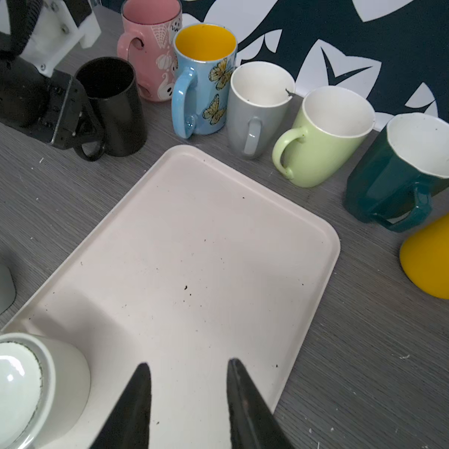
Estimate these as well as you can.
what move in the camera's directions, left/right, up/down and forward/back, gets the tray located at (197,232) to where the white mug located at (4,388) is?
left by 0.144 meters, down by 0.103 meters, back by 0.147 meters
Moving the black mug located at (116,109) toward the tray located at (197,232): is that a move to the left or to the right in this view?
right
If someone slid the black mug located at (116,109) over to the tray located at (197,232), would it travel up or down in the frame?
down
